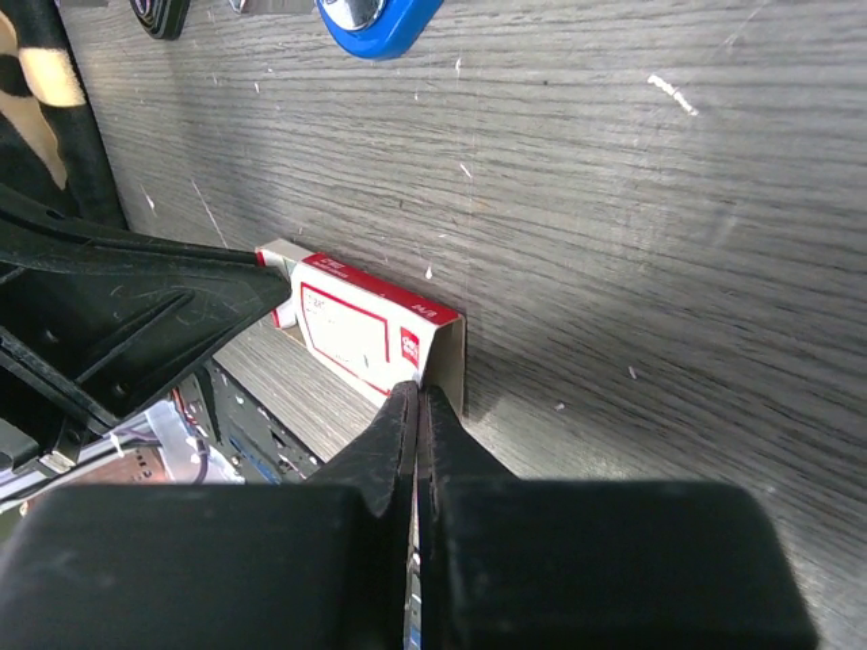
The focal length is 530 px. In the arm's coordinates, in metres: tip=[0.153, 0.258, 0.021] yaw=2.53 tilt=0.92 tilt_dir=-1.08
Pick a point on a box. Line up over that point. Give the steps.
Box: pixel (381, 335)
Spot straight below the gripper: (449, 379)
Error right in the picture ≈ -0.014 m
Error up in the picture ≈ 0.013 m
Picture right, in the arm's axes = (cos(yaw), sin(yaw)) = (cos(2.53), sin(2.53)) = (-0.819, 0.574)
Picture up, in the arm's axes = (-sin(yaw), cos(yaw)) = (-0.574, -0.819)
Move = error right × picture right + error up × picture up = -0.014 × (-0.819, 0.574) + 0.013 × (-0.574, -0.819) = (0.004, -0.019) m
Goal = tip + move = (0.153, 0.258) + (0.004, -0.019) = (0.157, 0.239) m
Length of the move = √(0.004² + (-0.019)²) = 0.019 m
Lined up before the move (within 0.02 m)? 0.019 < 0.02, so yes
